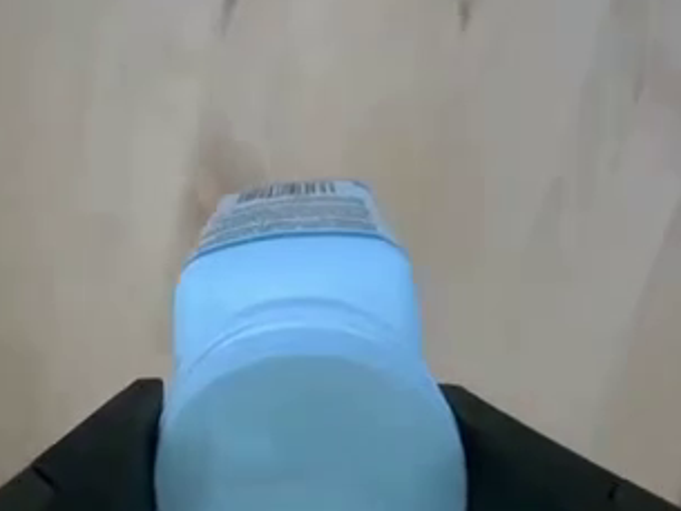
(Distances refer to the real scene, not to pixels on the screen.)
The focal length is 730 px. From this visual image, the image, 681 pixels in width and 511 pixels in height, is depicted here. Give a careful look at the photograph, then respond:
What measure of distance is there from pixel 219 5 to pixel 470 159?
0.378 feet

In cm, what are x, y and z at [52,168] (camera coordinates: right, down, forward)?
(-12.3, -3.7, 29.7)

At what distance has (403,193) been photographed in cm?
29.6

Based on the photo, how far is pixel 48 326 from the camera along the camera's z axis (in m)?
0.308

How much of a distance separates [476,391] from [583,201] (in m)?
0.087

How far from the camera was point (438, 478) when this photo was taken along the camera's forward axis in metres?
0.087

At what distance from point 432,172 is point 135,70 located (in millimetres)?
127

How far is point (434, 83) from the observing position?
0.949 feet

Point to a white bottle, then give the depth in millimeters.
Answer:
(307, 427), 84 millimeters

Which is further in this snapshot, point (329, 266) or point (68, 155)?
point (68, 155)

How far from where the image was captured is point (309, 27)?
0.941ft

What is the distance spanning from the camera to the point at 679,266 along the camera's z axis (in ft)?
0.983

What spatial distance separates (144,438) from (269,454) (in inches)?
0.59

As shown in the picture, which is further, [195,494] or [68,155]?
[68,155]

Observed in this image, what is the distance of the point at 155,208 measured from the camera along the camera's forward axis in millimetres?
299

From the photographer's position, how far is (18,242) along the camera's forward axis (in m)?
0.302

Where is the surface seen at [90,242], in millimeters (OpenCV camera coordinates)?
(-108, -6, 302)
